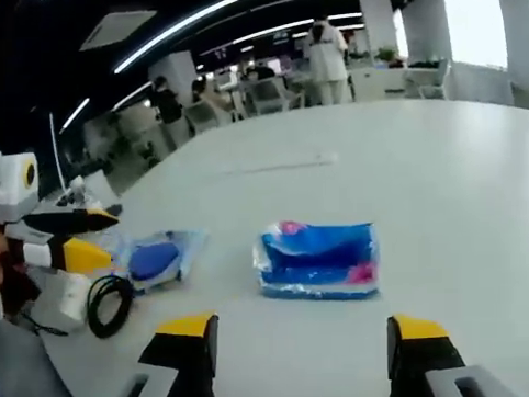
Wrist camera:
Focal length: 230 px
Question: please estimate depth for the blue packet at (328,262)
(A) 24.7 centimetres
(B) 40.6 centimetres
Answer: (A) 24.7 centimetres

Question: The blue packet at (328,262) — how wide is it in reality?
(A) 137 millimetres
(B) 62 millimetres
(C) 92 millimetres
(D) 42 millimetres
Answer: (A) 137 millimetres

